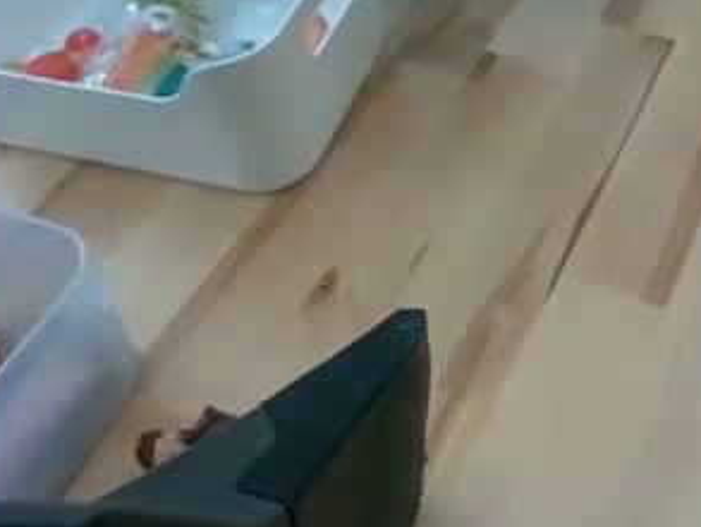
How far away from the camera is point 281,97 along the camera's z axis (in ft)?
1.031

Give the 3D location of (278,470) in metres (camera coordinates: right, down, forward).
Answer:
(-0.005, 0.017, 0.067)

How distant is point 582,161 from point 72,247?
0.664 ft

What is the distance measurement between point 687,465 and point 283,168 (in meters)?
0.201

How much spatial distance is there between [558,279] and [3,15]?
1.004 feet

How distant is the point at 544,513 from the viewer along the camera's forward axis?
25.2 centimetres

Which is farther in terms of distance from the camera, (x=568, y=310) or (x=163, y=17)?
(x=163, y=17)

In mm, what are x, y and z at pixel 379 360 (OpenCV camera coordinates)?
(4, 11, 89)

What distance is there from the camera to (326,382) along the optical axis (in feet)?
0.276

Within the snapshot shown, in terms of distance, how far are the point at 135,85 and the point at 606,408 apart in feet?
0.839

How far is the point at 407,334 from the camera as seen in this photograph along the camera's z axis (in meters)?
0.097

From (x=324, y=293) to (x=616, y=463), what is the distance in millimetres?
131

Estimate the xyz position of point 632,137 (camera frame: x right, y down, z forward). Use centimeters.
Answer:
(12.7, -5.7, 33.3)

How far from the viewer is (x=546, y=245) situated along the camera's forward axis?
0.310 metres

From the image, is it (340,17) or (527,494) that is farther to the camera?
(340,17)

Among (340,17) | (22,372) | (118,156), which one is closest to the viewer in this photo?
(22,372)

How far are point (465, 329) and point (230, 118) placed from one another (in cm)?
12.2

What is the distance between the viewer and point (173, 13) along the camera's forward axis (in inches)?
16.21

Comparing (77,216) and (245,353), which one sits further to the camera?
(77,216)

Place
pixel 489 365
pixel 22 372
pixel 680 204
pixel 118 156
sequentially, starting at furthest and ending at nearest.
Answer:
pixel 118 156
pixel 680 204
pixel 489 365
pixel 22 372

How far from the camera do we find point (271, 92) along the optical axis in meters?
0.309

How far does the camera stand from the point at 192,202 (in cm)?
36.3

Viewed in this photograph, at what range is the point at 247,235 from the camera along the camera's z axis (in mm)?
345
